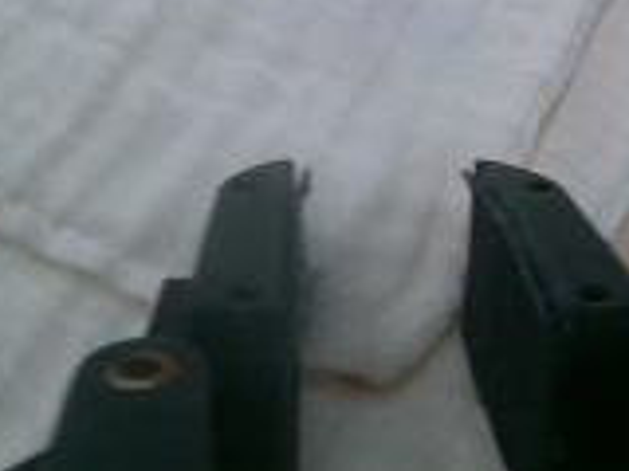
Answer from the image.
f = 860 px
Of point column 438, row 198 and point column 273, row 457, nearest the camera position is point column 273, row 457.
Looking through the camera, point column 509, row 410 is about 8 cm away.
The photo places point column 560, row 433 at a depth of 7 cm.
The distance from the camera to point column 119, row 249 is 10 cm.
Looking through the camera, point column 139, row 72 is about 11 cm away.
